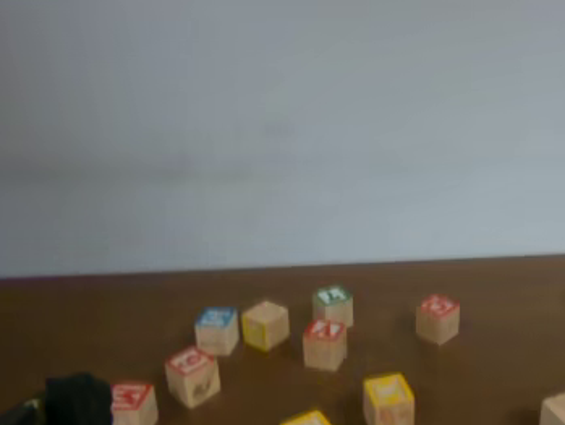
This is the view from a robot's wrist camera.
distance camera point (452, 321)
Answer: about 47.8 centimeters
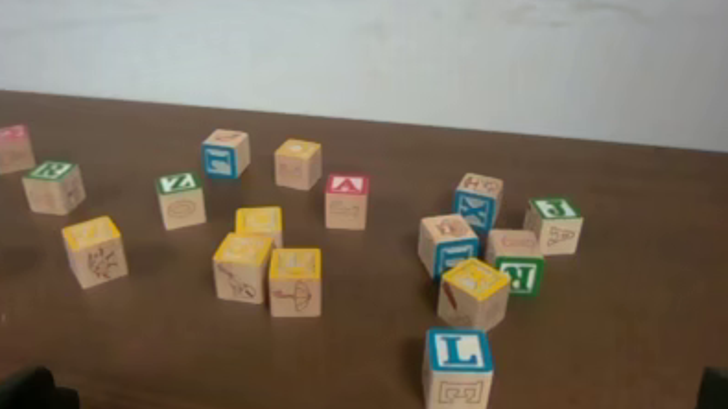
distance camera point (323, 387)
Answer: about 32.1 centimeters
